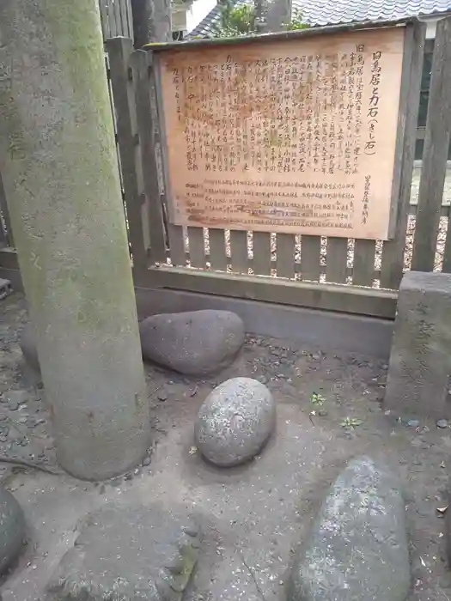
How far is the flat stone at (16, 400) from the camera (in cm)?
363.1
